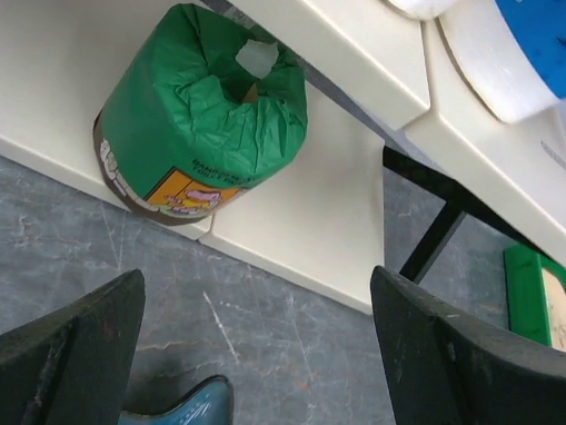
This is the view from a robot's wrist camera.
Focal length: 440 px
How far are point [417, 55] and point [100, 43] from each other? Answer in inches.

10.0 inches.

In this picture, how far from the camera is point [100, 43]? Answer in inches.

13.8 inches.

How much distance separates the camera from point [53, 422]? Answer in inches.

3.2 inches.

